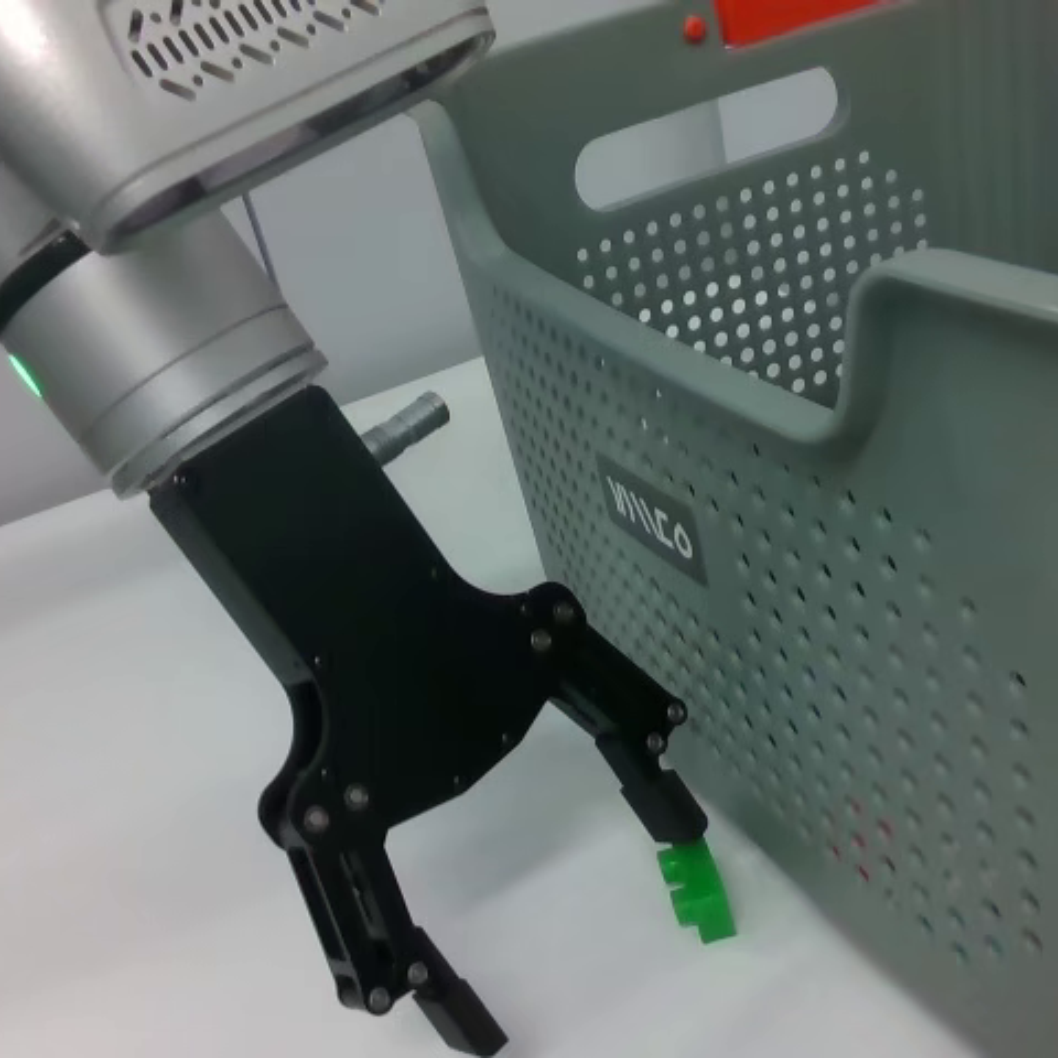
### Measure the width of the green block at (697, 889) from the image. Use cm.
~1.4 cm

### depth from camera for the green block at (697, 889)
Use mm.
~345 mm

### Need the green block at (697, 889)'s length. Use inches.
~1.0 in

